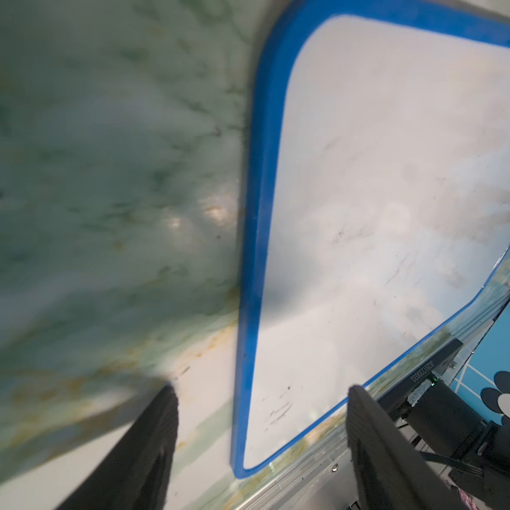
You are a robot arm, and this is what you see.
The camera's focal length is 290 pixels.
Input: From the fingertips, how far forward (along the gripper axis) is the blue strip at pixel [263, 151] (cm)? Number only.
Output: 0.6
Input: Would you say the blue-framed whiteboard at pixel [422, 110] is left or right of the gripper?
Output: right
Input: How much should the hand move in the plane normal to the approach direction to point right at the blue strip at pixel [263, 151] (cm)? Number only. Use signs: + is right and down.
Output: [0.2, -7.5]
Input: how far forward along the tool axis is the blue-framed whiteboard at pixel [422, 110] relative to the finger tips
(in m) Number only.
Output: 0.037
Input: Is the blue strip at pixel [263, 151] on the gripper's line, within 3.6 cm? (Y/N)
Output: N
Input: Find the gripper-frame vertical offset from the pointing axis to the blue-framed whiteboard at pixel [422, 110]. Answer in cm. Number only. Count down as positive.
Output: -8.1
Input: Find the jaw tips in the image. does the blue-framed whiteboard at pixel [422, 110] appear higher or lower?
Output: higher
